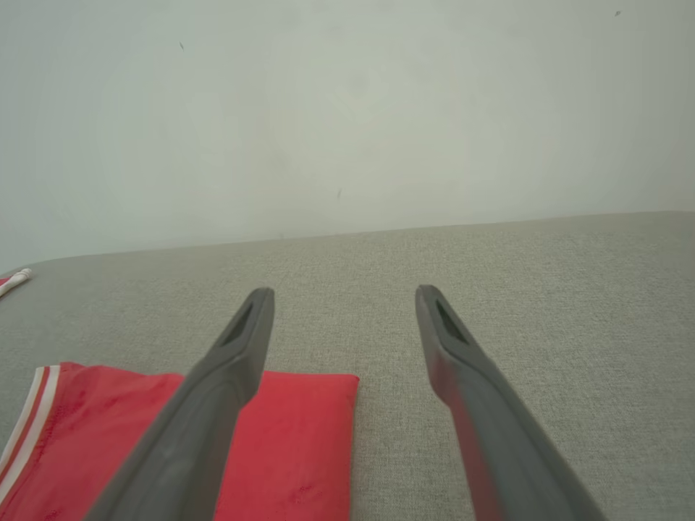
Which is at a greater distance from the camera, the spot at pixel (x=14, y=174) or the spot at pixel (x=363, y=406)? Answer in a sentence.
Given the spot at pixel (x=14, y=174) and the spot at pixel (x=363, y=406), the farther one from the lens is the spot at pixel (x=14, y=174).

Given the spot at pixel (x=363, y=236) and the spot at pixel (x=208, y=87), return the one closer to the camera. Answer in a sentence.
Between the spot at pixel (x=363, y=236) and the spot at pixel (x=208, y=87), the one closer to the camera is the spot at pixel (x=363, y=236).

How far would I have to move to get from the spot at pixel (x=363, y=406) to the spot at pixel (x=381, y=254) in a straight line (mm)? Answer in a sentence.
distance from the spot at pixel (x=363, y=406) to the spot at pixel (x=381, y=254) is roughly 193 millimeters

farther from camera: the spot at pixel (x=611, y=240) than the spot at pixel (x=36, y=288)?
No.

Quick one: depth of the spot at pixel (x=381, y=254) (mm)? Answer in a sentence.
The estimated depth of the spot at pixel (x=381, y=254) from the camera is 381 millimeters.

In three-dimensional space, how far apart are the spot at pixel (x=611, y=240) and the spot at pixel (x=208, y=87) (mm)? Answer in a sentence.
Between the spot at pixel (x=611, y=240) and the spot at pixel (x=208, y=87), the distance is 556 millimeters.

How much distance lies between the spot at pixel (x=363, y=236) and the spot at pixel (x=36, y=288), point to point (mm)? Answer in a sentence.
Taking depth into account, the spot at pixel (x=363, y=236) and the spot at pixel (x=36, y=288) are 434 millimeters apart.

